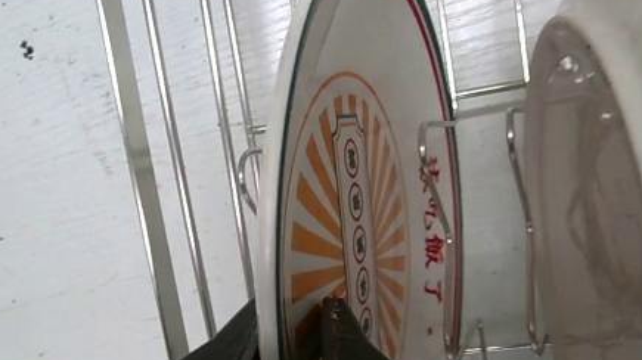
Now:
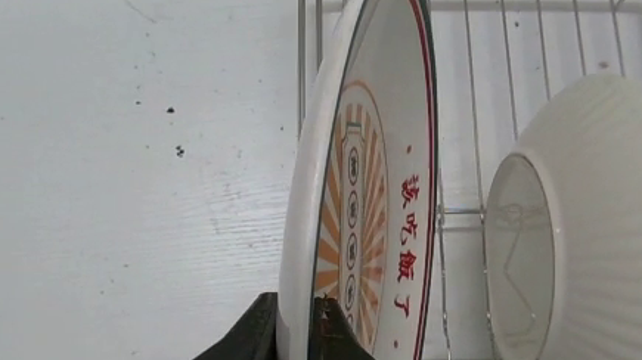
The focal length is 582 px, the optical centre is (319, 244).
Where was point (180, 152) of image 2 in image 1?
[28, 51]
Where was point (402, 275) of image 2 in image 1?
moved
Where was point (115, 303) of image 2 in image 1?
[3, 291]
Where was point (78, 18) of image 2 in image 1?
out of view
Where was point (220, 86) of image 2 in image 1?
out of view
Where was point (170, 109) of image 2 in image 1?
out of view
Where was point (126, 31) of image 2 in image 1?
out of view
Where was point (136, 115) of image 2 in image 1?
out of view
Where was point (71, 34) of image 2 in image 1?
out of view
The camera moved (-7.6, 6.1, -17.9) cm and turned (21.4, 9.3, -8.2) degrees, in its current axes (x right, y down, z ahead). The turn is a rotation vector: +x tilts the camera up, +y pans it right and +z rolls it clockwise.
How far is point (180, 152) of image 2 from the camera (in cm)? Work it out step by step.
Match in image 1: (28, 51)
Lens distortion: small
Corrected for the turn = (28, 51) rotated by (-21.4, -9.3, 8.2) degrees = (-60, 221)
Shift in x = -60 - 180 = -240 px
Pixels from centre = -60 - 319 = -379 px
Depth = (focal length * move right - pixels from centre * move ahead) / shift = (582 * (-7.6) - (-379) * (-17.9)) / (-240) = (-4423.2 - 6784.1) / (-240) = -11207.3 / (-240) = 46.7 cm
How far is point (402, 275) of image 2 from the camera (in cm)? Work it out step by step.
Match in image 1: it moved, so can't triangulate
Estimated depth: about 24.4 cm
